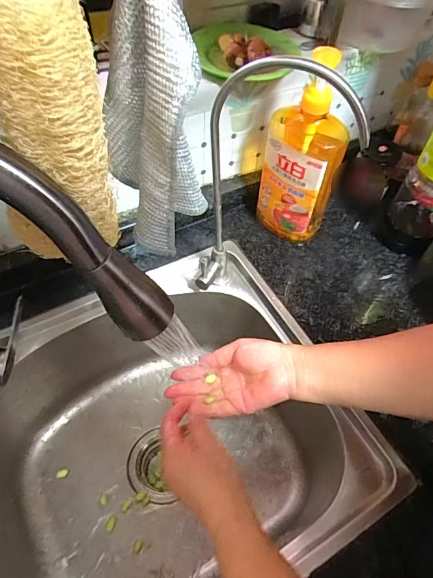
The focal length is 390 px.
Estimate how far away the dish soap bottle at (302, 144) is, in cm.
54.5
